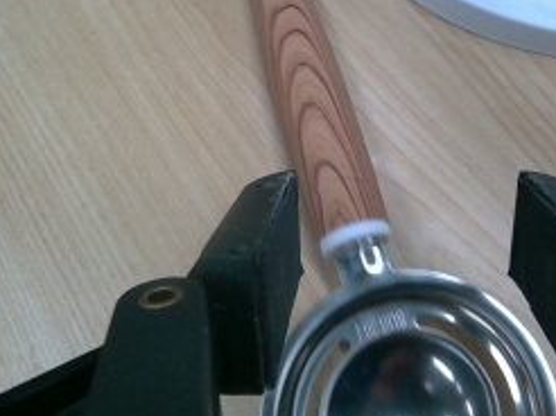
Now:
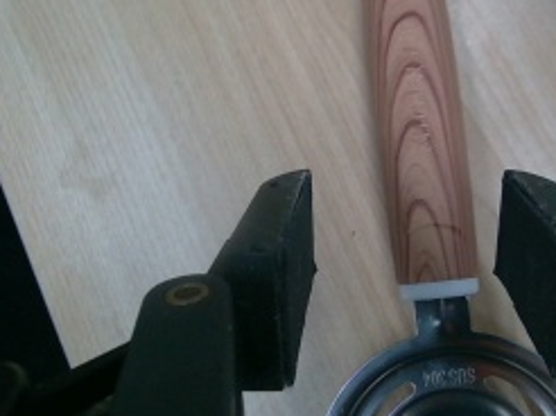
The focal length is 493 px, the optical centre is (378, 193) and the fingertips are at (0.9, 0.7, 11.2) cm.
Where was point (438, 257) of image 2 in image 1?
[347, 204]
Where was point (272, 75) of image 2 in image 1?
[184, 107]
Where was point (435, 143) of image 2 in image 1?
[330, 118]
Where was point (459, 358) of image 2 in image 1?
[388, 303]
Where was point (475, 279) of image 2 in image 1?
[384, 220]
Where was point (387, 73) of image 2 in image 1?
[282, 77]
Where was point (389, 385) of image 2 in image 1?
[324, 346]
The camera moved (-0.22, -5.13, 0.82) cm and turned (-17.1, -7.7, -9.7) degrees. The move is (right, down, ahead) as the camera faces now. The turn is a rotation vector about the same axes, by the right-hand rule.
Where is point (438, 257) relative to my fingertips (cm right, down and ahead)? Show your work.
Match in image 1: (347, 204)
Lens distortion: small
Corrected for the turn = (347, 204) rotated by (17.1, 7.7, 9.7) degrees = (425, 54)
Parallax in y = 54 − 257 = -203 px
Pixels from centre = 54 − 193 = -139 px
Depth = (focal length × move down − pixels from centre × move ahead) / parallax = (493 × (-5.13) − (-139) × 0.82) / (-203) = (-2529.09 − (-113.98)) / (-203) = -2415.11 / (-203) = 11.9 cm
Right of the camera = (x − centre x) × depth / focal length = (438 − 378) × 11.9 / 493 = 1.4 cm
Down from the camera = (y − centre y) × depth / focal length = (257 − 193) × 11.9 / 493 = 1.5 cm
Offset = (right, down, depth) − fingertips = (1.4, 1.5, 11.9) − (0.9, 0.7, 11.2) = (0.5, 0.8, 0.7) cm
Is that point where the fingertips would close? maybe
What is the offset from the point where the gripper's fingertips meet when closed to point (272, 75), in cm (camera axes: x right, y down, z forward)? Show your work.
Match in image 1: (184, 107)
Lens distortion: small
Corrected for the turn = (184, 107) rotated by (17.1, 7.7, 9.7) degrees = (271, -80)
Parallax in y = -80 − 75 = -155 px
Pixels from centre = -80 − 193 = -273 px
Depth = (focal length × move down − pixels from centre × move ahead) / parallax = (493 × (-5.13) − (-273) × 0.82) / (-155) = (-2529.09 − (-223.86)) / (-155) = -2305.23 / (-155) = 14.9 cm
Right of the camera = (x − centre x) × depth / focal length = (272 − 378) × 14.9 / 493 = -3.2 cm
Down from the camera = (y − centre y) × depth / focal length = (75 − 193) × 14.9 / 493 = -3.6 cm
Offset = (right, down, depth) − fingertips = (-3.2, -3.6, 14.9) − (0.9, 0.7, 11.2) = (-4.1, -4.3, 3.7) cm
Is that point where the fingertips would close? no
